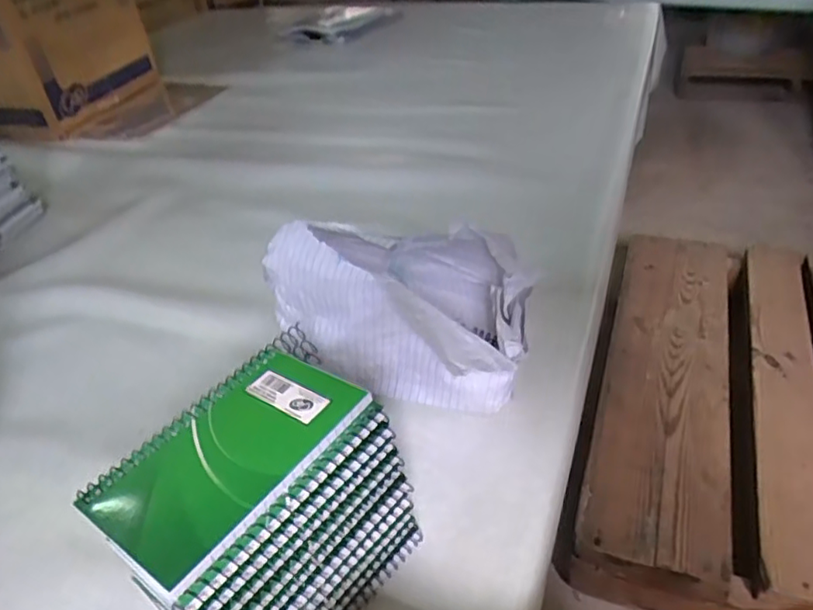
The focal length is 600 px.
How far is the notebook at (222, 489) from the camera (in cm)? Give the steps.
Edges: (120, 556), (311, 364)
True size ≈ 13.8 cm
Size in pixels = √((311 - 120)² + (556 - 364)²) = 271 px
Distance = focal length · true size / size in pixels = 600 · 13.8 / 271 = 30.6 cm
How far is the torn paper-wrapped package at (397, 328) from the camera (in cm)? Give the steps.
Edges: (265, 278), (533, 278)
True size ≈ 19.9 cm
Size in pixels = 533 - 265 = 268 px
Distance = focal length · true size / size in pixels = 600 · 19.9 / 268 = 44.6 cm
